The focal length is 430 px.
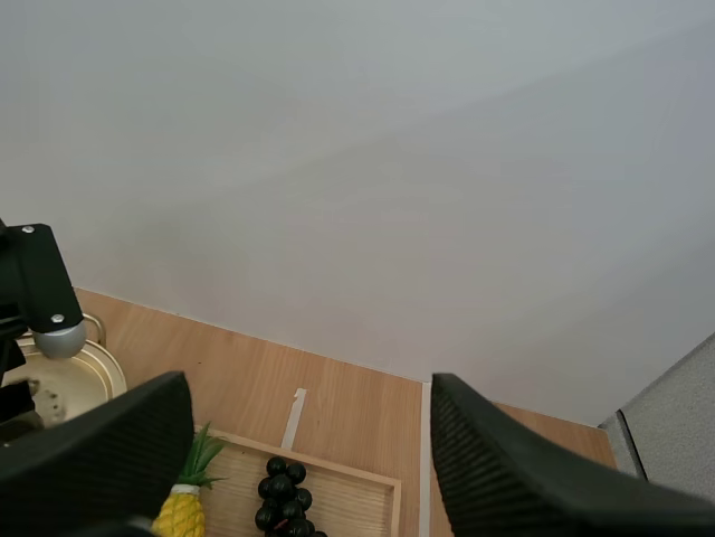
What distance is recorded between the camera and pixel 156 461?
0.10 meters

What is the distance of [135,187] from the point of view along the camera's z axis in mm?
447

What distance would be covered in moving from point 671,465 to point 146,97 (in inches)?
26.65

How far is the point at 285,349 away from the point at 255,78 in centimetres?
34.2

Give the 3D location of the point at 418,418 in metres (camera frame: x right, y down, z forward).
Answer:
(0.074, 0.185, 0.549)

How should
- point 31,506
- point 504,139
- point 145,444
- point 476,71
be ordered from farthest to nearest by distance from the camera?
point 504,139, point 476,71, point 145,444, point 31,506

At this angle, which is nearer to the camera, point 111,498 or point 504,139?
point 111,498

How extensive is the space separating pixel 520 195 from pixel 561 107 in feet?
0.27

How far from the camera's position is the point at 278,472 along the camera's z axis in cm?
43.0

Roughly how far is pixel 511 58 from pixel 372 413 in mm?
411

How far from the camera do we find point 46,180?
0.46 meters

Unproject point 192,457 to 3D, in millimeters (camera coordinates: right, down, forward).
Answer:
(-154, 170, 396)

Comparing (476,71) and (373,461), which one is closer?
(476,71)

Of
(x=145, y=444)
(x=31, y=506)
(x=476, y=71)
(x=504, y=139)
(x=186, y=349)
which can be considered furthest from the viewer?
(x=186, y=349)

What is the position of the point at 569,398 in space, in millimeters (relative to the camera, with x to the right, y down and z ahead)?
(280, 168, 576)

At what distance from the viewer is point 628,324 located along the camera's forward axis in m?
0.48

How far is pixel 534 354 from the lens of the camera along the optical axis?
0.53m

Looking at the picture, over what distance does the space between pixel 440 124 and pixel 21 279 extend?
32.4 cm

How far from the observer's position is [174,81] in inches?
14.56

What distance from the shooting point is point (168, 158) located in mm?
421

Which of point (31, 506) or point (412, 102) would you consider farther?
point (412, 102)

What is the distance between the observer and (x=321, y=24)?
32.7 cm

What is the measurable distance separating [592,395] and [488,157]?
376mm
